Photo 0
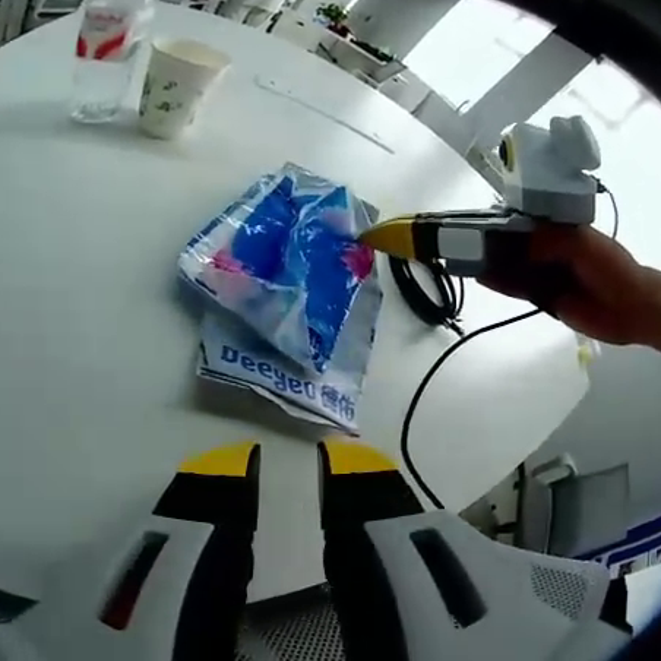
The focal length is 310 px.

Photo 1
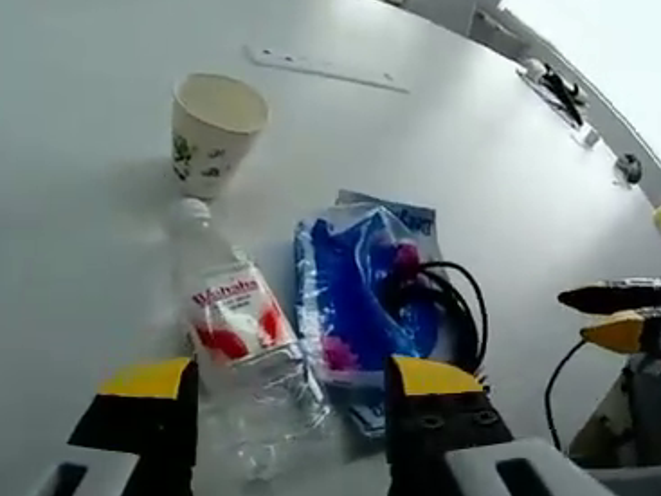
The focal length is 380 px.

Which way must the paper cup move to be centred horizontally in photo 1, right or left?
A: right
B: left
A
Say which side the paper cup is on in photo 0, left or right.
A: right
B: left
B
